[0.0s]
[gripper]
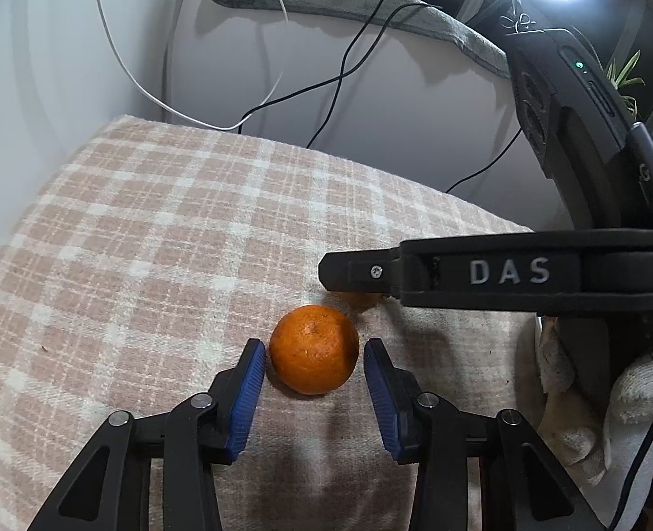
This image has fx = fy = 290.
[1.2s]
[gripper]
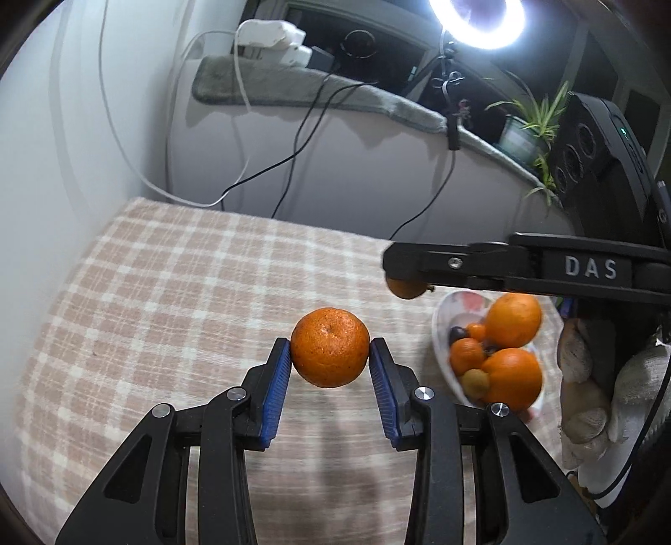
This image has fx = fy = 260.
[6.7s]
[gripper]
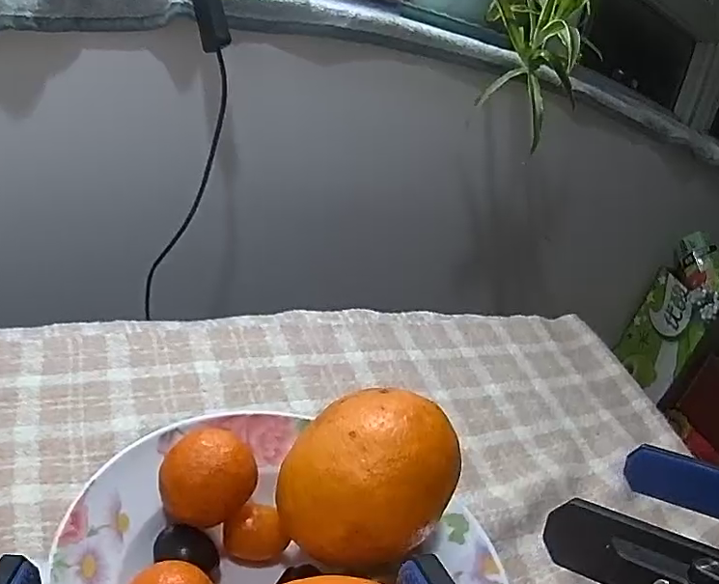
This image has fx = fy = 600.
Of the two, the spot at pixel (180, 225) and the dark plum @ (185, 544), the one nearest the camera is the dark plum @ (185, 544).
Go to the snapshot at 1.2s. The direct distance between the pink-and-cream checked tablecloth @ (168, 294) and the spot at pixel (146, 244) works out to 0.080 m.
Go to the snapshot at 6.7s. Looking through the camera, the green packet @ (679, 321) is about 0.788 m away.
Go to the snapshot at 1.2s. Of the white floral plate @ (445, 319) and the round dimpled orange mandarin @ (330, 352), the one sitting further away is the white floral plate.
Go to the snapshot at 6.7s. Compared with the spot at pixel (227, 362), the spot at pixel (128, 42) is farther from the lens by 0.051 m.
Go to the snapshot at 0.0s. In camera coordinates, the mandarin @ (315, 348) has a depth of 0.107 m.
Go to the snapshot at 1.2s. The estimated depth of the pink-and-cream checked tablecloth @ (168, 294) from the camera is 0.201 m.
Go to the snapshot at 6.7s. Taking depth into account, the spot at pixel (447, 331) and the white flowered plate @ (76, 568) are 0.317 m apart.
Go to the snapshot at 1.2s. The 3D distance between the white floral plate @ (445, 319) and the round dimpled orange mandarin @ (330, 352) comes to 0.187 m.
